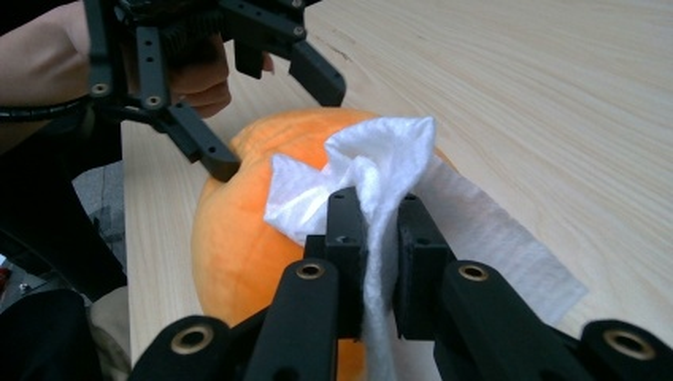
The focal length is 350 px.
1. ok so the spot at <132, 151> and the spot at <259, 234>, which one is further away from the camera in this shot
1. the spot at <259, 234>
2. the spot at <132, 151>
2. the spot at <132, 151>
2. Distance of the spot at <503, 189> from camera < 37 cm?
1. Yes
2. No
1. Yes
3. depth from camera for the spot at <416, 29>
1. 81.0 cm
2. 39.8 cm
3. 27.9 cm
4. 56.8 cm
2. 39.8 cm
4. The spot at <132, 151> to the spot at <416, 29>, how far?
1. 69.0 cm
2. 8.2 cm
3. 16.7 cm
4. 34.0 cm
4. 34.0 cm
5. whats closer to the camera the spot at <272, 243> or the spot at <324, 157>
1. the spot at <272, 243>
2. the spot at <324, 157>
1. the spot at <272, 243>
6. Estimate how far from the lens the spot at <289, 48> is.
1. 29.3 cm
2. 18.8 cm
2. 18.8 cm
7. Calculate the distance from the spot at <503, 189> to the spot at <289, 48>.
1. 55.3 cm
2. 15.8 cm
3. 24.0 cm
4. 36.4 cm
2. 15.8 cm
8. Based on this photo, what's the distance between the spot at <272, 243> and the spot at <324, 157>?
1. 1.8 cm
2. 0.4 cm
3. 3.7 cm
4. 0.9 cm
3. 3.7 cm
